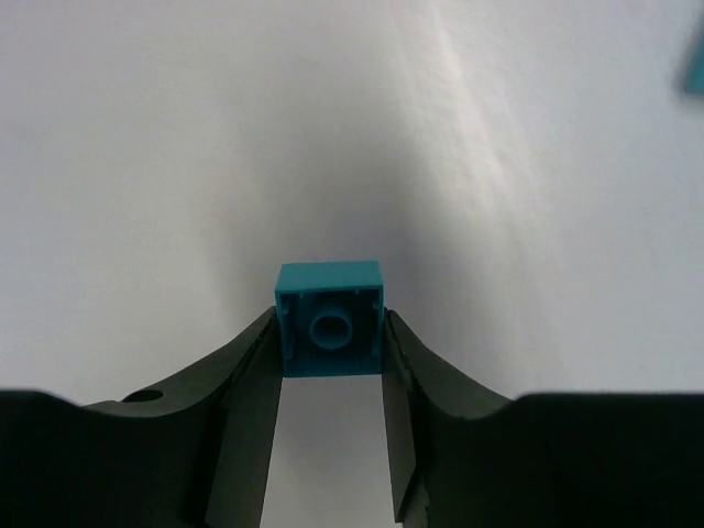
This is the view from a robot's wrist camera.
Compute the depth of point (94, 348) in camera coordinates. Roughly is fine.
Approximately 21 cm.

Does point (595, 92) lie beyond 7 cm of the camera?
Yes.

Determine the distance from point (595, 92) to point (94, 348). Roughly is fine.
Approximately 25 cm.

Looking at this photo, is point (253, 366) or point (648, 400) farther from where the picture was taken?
Point (253, 366).

